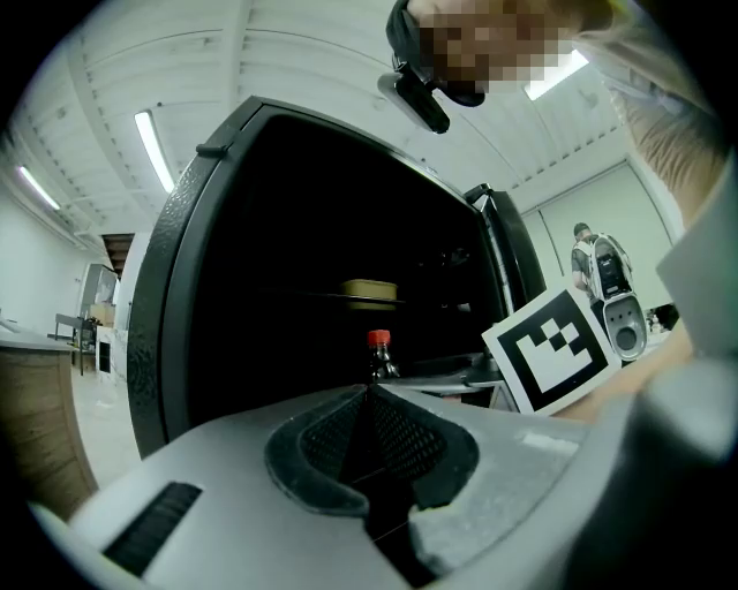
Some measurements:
Is the point at column 505, row 251 at less than 10 cm from the camera? (yes/no) Answer: no
Is the point at column 512, row 188 at less than 400 cm from the camera? (yes/no) Answer: yes
Is the point at column 498, row 267 at less than 20 cm from the camera? (yes/no) Answer: no
